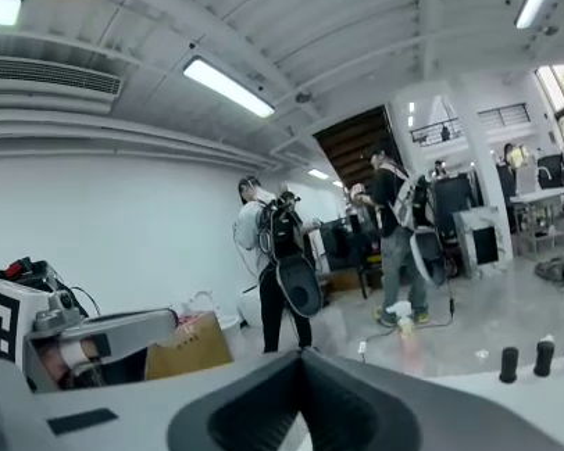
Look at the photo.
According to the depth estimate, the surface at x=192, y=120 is 2.59 m from the camera.
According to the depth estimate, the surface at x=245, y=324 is 2.91 m from the camera.
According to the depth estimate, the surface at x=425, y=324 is 1.50 m from the camera.
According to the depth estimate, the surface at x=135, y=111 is 2.06 m from the camera.
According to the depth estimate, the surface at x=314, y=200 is 5.51 m from the camera.
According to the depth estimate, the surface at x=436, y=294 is 1.92 m from the camera.
